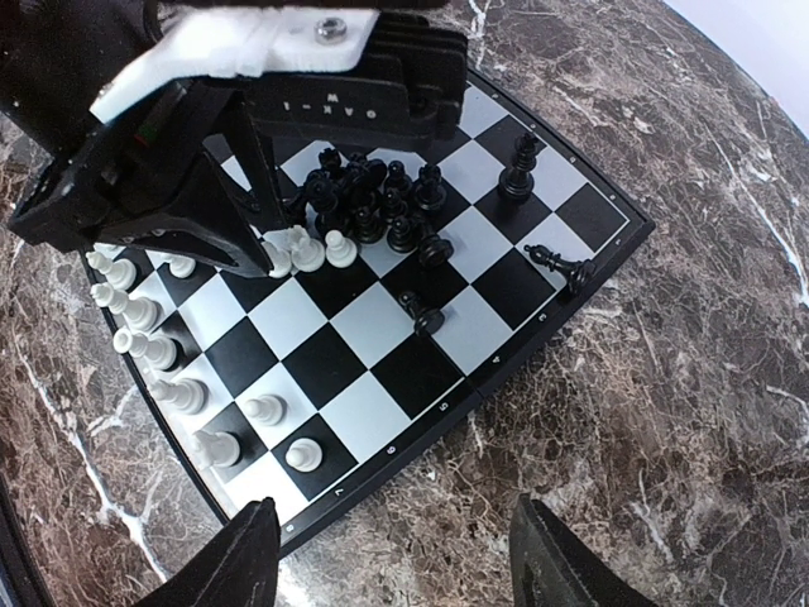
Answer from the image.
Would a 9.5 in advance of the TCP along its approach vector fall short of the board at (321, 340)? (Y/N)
N
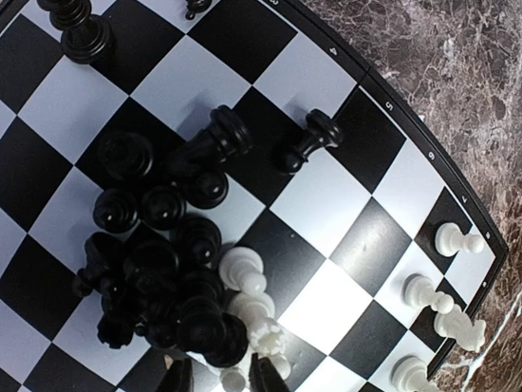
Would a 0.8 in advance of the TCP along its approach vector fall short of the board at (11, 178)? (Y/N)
Y
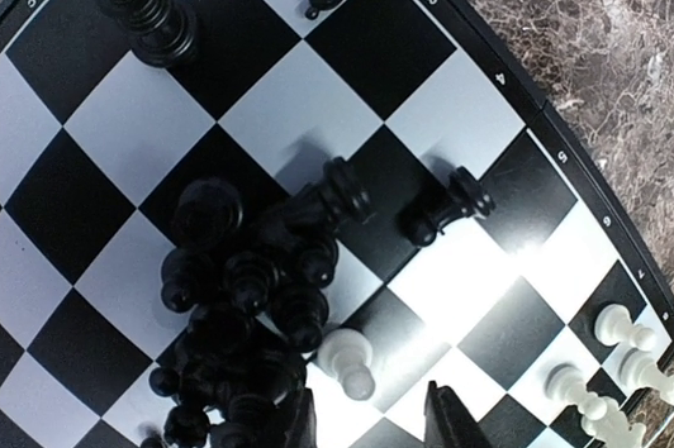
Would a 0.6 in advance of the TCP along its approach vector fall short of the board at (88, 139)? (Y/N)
Y
